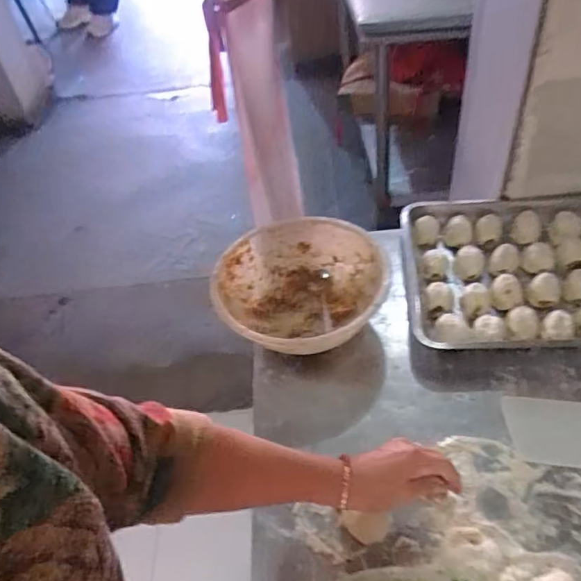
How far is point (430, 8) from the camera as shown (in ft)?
5.953

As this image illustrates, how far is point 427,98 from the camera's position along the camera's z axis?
223.1cm

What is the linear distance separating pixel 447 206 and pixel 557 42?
30.0cm

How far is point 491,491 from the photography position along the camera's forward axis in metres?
0.597

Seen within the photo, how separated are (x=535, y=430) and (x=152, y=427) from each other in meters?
0.490

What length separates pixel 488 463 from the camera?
622mm

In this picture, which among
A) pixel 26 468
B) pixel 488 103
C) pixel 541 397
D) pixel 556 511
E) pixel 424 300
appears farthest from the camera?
pixel 488 103

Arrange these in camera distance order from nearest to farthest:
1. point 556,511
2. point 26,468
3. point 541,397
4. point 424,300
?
point 26,468, point 556,511, point 541,397, point 424,300

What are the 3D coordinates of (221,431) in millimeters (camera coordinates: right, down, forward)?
(-59, 128, 467)

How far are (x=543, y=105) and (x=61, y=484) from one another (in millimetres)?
854

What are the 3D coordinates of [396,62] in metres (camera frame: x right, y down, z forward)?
(0.449, -0.917, 2.221)

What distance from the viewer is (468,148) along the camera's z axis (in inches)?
65.57

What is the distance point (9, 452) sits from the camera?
9.06 inches

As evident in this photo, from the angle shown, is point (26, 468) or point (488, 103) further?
point (488, 103)

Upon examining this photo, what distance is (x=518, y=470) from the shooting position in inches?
24.01

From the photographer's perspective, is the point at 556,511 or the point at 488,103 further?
the point at 488,103

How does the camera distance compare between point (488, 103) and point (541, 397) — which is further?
point (488, 103)

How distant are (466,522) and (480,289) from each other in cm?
36.6

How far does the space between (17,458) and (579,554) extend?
0.573 meters

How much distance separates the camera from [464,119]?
1591 mm

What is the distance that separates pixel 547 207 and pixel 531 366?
340 millimetres

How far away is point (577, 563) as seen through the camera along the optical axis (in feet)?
1.714

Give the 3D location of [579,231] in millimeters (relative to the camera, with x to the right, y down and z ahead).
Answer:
(497, -97, 866)
